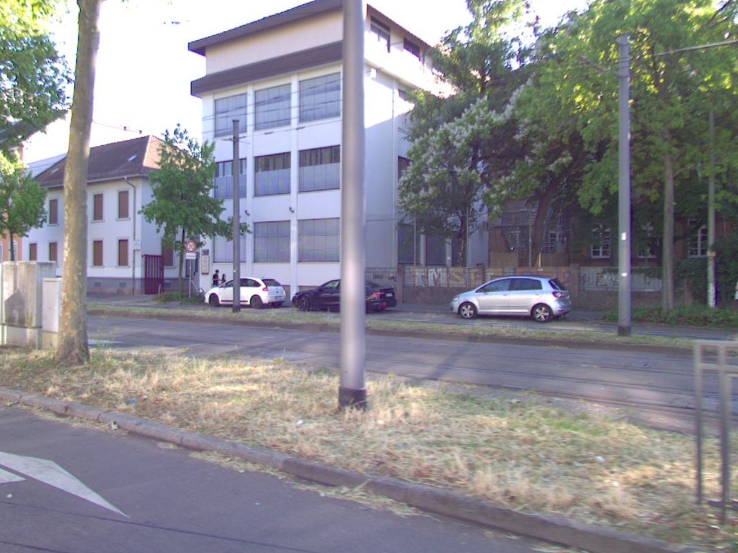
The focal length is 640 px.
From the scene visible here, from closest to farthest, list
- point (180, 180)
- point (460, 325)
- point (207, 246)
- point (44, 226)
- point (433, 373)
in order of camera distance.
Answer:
point (433, 373) → point (460, 325) → point (180, 180) → point (207, 246) → point (44, 226)

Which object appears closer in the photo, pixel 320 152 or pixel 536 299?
pixel 536 299

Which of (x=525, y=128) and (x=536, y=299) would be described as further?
(x=525, y=128)

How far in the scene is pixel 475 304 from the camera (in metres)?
24.0

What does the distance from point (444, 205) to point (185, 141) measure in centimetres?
1369

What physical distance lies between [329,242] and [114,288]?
17784 mm

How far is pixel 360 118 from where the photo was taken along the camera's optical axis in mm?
5673

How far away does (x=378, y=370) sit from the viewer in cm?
1071

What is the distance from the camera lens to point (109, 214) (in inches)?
1668

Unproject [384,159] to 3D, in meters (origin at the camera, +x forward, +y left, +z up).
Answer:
(35.27, -0.80, 6.18)

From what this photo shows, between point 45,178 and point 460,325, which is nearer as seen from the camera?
point 460,325

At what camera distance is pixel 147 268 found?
41.2 meters

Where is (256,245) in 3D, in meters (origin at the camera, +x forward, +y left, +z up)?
(35.96, 6.42, 1.71)

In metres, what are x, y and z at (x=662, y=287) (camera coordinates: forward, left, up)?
(26.35, -10.98, -0.38)

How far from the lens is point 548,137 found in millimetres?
25714

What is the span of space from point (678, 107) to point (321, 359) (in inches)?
567

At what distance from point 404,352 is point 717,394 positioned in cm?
581

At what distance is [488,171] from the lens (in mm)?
33420

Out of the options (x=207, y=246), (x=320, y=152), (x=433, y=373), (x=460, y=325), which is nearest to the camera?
(x=433, y=373)

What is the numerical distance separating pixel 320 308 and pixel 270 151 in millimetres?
12024

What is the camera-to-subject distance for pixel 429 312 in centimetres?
2843

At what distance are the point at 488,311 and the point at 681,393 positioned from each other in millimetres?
14717

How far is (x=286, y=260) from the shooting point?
115 ft
